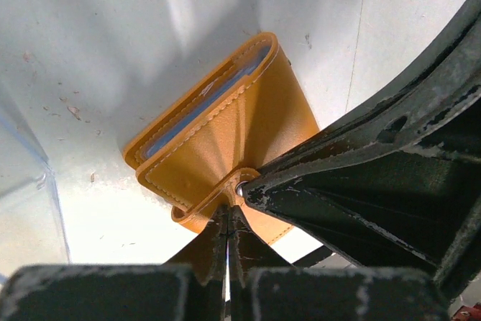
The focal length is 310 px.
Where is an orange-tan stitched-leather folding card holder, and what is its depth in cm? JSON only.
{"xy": [241, 119], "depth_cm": 12.2}
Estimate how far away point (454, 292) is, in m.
0.081
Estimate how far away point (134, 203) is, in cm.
14.2
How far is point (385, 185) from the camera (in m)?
0.098
